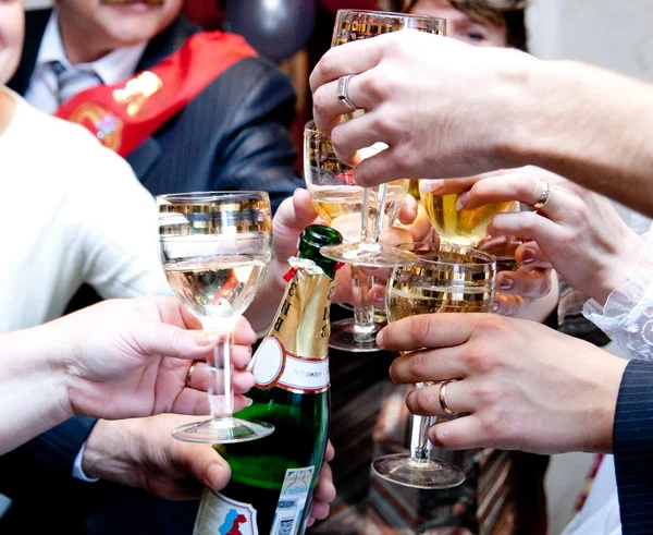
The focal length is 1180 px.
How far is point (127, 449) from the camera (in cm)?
86.5
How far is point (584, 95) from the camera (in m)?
0.63
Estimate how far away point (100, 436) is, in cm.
89.3
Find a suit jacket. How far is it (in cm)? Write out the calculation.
Pixel: (208, 123)
Endpoints: (23, 49), (302, 180)
Apparent span = √((302 − 23)² + (180 − 49)²) = 308 px
True span ≈ 35.5 cm
Distance from the camera = focal length × true span ÷ apparent span = 1180 × 35.5 ÷ 308 = 136.0 cm
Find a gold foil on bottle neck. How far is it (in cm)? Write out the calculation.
Pixel: (305, 312)
Endpoints: (302, 356), (309, 260)
Apparent span = √((309 − 302)² + (356 − 260)²) = 96 px
True span ≈ 6.1 cm
Distance from the camera = focal length × true span ÷ apparent span = 1180 × 6.1 ÷ 96 = 75.0 cm
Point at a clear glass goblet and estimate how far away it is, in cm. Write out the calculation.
Pixel: (378, 193)
Endpoints: (369, 265), (382, 12)
Apparent span = √((382 − 369)² + (265 − 12)²) = 253 px
True span ≈ 14.7 cm
Distance from the camera = focal length × true span ÷ apparent span = 1180 × 14.7 ÷ 253 = 68.6 cm
